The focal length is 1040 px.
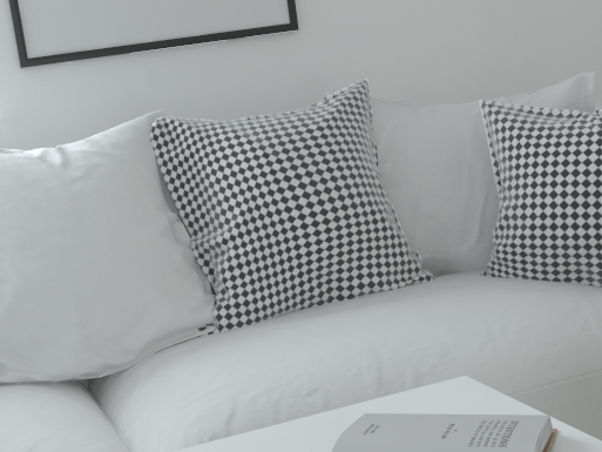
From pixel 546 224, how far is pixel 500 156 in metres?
0.18

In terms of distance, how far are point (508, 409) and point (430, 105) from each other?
123cm

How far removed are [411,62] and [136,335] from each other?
1231mm

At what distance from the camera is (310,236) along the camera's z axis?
84.0 inches

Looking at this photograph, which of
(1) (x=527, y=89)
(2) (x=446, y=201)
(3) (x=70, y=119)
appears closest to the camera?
(2) (x=446, y=201)

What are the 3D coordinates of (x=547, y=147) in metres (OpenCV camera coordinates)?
(0.50, -0.16, 2.14)

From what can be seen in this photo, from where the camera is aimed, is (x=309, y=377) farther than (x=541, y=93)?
No

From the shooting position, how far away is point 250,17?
2669 mm

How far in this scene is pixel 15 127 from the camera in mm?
2491

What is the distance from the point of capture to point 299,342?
1.93 meters

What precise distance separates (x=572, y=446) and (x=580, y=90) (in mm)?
1312

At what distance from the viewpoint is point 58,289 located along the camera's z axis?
1.99 m

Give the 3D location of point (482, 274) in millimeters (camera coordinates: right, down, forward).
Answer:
(394, 104, 2278)

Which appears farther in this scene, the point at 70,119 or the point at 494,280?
the point at 70,119

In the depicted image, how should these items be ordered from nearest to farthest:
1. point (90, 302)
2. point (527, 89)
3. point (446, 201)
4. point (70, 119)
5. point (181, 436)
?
point (181, 436)
point (90, 302)
point (446, 201)
point (70, 119)
point (527, 89)

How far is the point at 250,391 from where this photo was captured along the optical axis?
1.76 meters

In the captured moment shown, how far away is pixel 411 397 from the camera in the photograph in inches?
56.0

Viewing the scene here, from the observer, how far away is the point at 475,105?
2.44 m

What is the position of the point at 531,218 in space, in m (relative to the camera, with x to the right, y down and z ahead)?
(0.47, -0.01, 2.15)

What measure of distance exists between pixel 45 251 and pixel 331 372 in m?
0.62

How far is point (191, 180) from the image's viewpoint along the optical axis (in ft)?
7.30

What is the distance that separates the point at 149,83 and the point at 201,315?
0.77m
